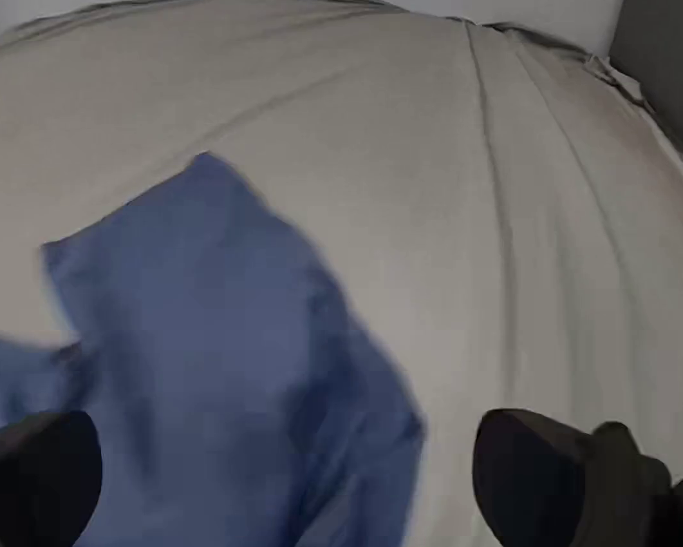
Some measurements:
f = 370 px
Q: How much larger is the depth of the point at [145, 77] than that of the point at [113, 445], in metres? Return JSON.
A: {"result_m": 0.258}
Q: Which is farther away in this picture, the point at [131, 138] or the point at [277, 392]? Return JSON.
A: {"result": "point at [131, 138]"}
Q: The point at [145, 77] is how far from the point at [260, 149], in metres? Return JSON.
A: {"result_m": 0.273}
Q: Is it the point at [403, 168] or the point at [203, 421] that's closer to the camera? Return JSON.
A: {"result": "point at [203, 421]"}
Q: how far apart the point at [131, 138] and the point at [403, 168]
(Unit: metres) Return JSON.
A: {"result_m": 0.278}
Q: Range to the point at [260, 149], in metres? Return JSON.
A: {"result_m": 0.319}
